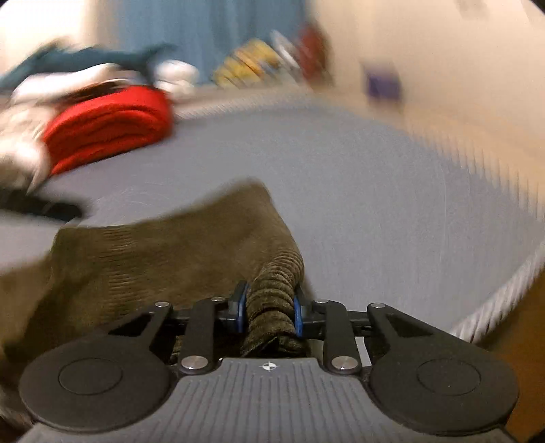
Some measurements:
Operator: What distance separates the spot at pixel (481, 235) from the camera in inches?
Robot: 13.5
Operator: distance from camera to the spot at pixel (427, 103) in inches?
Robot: 41.8
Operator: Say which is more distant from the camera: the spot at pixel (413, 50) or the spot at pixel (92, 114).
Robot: spot at pixel (413, 50)
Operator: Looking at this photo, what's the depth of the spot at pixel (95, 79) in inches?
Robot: 29.9
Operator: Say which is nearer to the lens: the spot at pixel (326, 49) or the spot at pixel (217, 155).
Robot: spot at pixel (217, 155)
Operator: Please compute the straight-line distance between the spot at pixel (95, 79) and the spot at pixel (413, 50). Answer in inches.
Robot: 62.7
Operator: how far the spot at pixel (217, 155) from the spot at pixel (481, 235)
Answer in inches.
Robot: 28.0
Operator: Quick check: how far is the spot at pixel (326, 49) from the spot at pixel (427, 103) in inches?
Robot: 29.0
